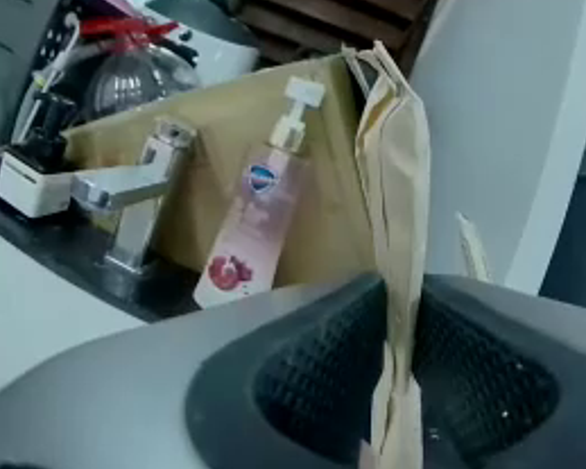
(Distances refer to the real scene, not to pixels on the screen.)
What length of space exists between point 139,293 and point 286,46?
223.5 centimetres

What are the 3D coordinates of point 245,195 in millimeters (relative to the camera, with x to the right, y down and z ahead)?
(-46, -36, 343)

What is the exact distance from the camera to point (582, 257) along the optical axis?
707 mm

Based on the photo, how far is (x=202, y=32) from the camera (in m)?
1.143

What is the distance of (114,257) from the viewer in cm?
39.1

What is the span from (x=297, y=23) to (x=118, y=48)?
1.852 metres

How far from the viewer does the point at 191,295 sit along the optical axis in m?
0.400

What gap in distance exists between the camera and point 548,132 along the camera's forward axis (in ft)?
1.860

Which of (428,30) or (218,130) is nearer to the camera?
(218,130)

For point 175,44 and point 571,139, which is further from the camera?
point 175,44

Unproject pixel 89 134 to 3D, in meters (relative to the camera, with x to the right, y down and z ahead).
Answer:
(-0.264, -0.107, 0.419)

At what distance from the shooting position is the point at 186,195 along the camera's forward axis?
1.374 feet

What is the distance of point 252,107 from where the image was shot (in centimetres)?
35.3

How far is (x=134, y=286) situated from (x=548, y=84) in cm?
85.4

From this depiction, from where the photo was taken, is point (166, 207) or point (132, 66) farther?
point (132, 66)

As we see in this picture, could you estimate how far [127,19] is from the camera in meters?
0.584

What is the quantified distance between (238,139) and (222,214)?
9.1 centimetres
